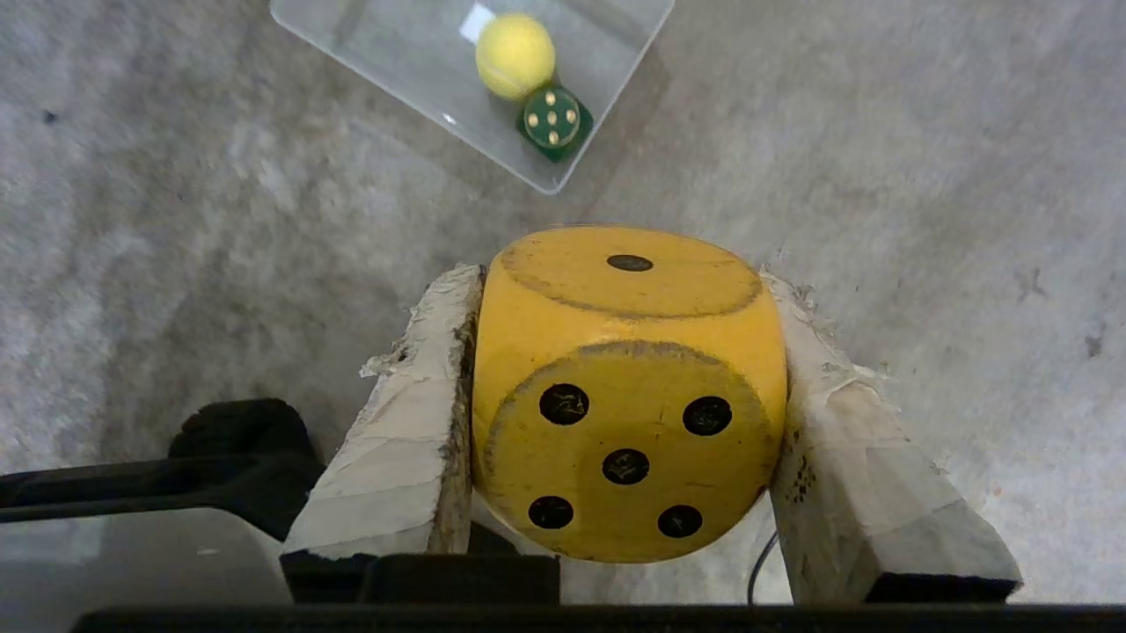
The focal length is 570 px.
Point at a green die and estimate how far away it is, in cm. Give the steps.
Pixel: (557, 121)
Edge pixels: (529, 96), (579, 146)
Apparent size = sqrt((579 - 529)**2 + (146 - 96)**2) = 71 px
Physical size ~ 5.6 cm
Distance = focal length * physical size / apparent size = 570 * 5.6 / 71 = 45.0 cm
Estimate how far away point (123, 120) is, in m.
0.531
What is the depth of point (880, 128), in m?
0.493
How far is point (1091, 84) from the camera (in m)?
0.483
